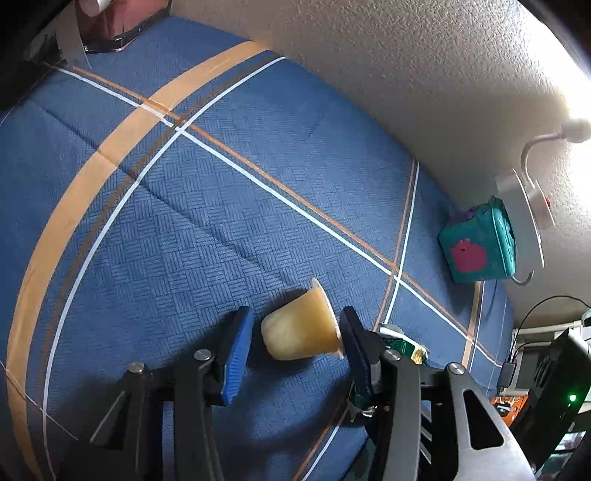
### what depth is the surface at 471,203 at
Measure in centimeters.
24.5

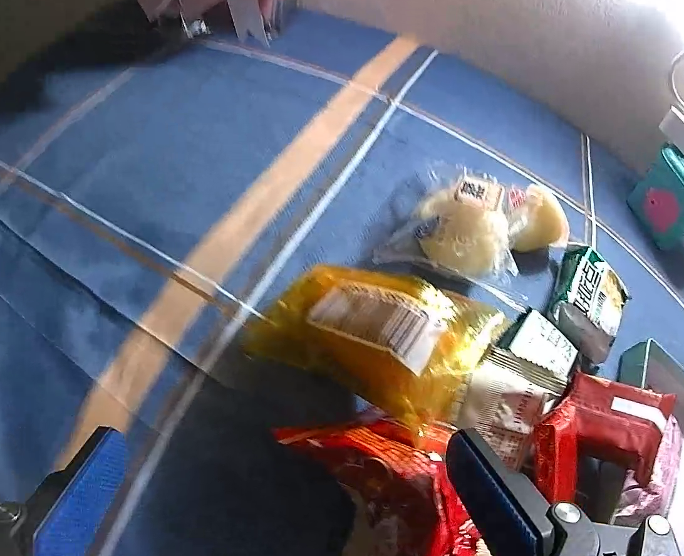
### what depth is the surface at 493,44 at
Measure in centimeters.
35.2

